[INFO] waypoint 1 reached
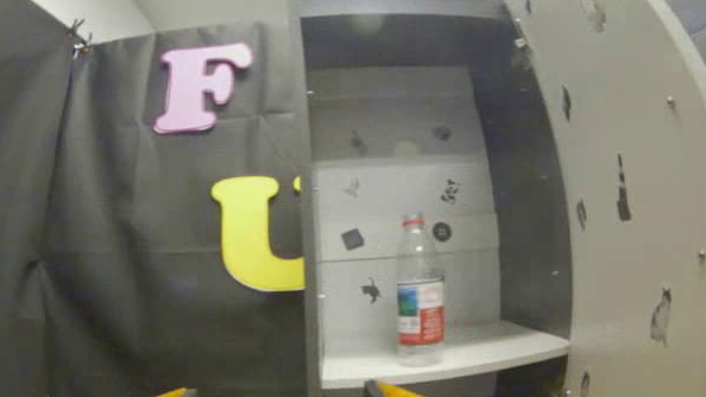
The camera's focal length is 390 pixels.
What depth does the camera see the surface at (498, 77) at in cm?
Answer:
72.6 cm
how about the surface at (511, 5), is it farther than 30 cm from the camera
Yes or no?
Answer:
Yes
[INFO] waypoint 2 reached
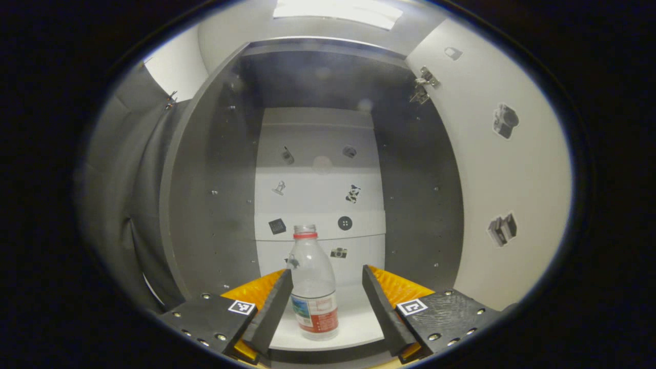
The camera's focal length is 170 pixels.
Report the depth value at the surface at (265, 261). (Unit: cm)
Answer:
39.0 cm
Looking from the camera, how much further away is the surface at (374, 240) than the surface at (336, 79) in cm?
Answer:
8.7 cm
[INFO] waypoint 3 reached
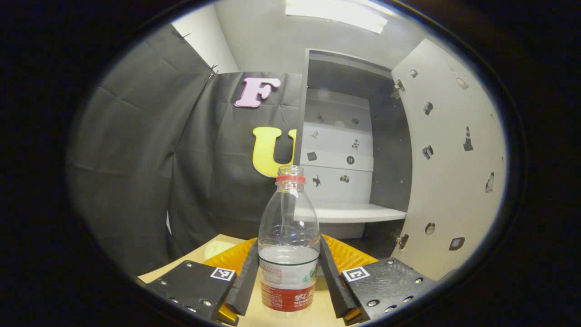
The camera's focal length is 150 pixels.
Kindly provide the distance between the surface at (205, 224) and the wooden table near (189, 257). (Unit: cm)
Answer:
36.6 cm
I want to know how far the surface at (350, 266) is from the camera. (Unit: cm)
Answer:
7.0 cm
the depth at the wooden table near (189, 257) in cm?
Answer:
42.2 cm
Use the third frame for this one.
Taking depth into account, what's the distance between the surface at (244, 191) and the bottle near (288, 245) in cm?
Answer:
74.0 cm
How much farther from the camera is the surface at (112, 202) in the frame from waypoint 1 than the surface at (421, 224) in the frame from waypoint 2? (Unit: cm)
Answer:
63.2 cm
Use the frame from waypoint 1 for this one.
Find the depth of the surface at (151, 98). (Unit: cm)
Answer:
105.9 cm
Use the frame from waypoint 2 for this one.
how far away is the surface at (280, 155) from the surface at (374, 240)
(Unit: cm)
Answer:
40.1 cm
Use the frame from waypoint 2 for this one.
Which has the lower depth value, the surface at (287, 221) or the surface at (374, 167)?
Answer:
The surface at (287, 221)
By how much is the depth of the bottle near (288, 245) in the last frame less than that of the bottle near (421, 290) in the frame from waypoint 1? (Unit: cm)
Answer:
44.1 cm
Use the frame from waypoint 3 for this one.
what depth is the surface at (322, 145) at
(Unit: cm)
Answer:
66.3 cm
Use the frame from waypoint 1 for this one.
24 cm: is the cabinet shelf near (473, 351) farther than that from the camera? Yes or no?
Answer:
Yes
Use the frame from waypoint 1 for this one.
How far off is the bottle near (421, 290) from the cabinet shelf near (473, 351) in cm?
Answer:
16.3 cm
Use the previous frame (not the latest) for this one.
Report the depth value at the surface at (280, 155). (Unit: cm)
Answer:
46.9 cm
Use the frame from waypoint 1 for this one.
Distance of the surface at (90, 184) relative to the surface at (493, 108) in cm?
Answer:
108.8 cm
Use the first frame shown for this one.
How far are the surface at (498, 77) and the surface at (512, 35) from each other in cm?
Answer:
12.4 cm
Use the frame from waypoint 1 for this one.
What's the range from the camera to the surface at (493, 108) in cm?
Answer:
78.0 cm
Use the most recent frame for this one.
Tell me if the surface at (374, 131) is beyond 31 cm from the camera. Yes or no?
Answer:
Yes
